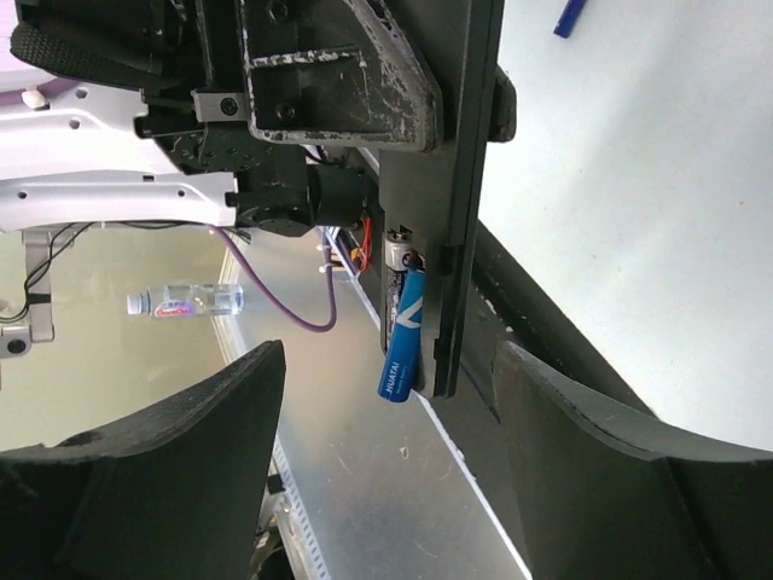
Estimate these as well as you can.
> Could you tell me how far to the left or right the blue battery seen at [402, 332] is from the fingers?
0.2 inches to the right
